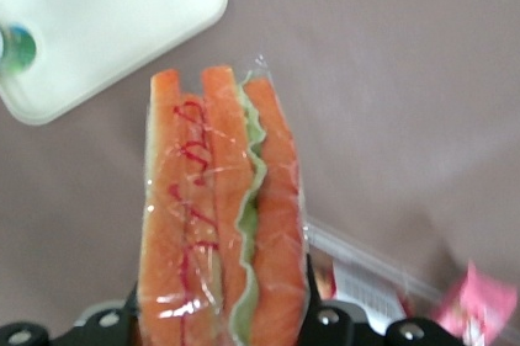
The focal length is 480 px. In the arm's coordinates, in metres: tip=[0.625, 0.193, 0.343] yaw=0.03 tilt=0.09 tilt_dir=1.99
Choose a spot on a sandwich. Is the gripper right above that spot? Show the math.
Sandwich: pixel (219, 234)
Where the gripper would land: (234, 274)
Error right in the picture ≈ 0.000 m
Error up in the picture ≈ 0.023 m
Picture right, in the arm's axes = (cos(yaw), sin(yaw)) = (cos(0.03), sin(0.03)) = (1.000, 0.030)
Picture up, in the arm's axes = (-sin(yaw), cos(yaw)) = (-0.030, 1.000)
Move = error right × picture right + error up × picture up = 0.000 × (1.000, 0.030) + 0.023 × (-0.030, 1.000) = (-0.001, 0.023) m
Goal = tip + move = (0.625, 0.193) + (-0.001, 0.023) = (0.624, 0.216) m
Length of the move = √((-0.001)² + 0.023²) = 0.023 m
Lined up (within 0.02 m)? 0.023 ≥ 0.02, so no
